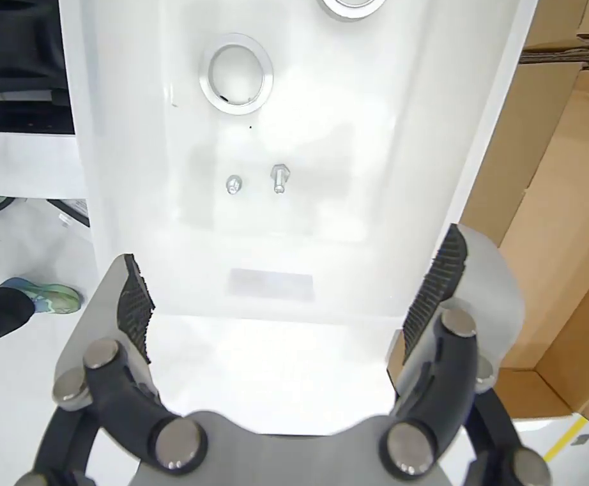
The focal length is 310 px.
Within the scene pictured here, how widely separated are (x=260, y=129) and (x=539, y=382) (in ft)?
1.409

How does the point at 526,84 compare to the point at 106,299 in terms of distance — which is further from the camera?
the point at 526,84

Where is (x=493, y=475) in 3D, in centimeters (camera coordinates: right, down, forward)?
(4.4, 5.2, 6.5)

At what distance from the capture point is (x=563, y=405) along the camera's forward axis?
1.084ft

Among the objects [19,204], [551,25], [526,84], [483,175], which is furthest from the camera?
[19,204]

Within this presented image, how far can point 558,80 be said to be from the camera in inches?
6.57

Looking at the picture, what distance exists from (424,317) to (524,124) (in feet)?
0.579

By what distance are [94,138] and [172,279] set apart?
6.69 inches

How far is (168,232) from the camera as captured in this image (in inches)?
10.42

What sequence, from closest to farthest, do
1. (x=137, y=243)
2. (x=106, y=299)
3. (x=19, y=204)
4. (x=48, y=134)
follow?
(x=106, y=299) → (x=137, y=243) → (x=48, y=134) → (x=19, y=204)

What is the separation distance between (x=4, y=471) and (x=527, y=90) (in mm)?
2616

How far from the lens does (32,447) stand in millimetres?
1464

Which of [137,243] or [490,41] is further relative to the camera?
[137,243]

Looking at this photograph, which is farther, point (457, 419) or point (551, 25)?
point (551, 25)

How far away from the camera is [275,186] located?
0.805 feet

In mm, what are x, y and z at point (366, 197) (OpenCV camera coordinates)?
(57, -37, 258)

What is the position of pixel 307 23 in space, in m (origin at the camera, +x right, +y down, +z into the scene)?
(0.007, -0.145, 0.198)

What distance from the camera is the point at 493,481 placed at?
64 millimetres

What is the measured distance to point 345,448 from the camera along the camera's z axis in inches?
2.30

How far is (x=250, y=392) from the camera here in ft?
1.209

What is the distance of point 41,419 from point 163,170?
70.09 inches

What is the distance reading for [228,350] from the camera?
1.095 feet

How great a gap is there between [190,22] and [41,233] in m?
1.053
